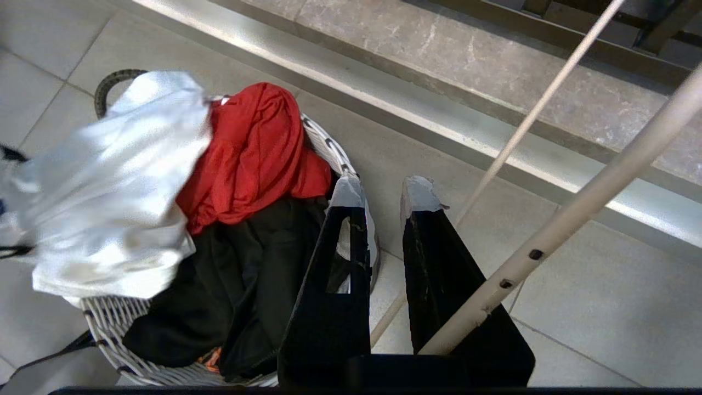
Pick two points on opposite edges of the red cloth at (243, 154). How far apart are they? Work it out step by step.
Real size ~ 12.7 cm
Edge pixels: (226, 102), (261, 209)
Size in the image = sqrt((261 - 226)**2 + (209 - 102)**2) = 113 px
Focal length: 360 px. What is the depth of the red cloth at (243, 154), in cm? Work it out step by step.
Depth = focal length * real size / size in the image = 360 * 12.7 / 113 = 40.5 cm
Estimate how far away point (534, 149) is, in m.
0.564
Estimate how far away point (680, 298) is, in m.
0.618
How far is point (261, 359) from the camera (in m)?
0.380
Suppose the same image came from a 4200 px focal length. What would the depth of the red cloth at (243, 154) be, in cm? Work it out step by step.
Depth = focal length * real size / size in the image = 4200 * 12.7 / 113 = 472.0 cm
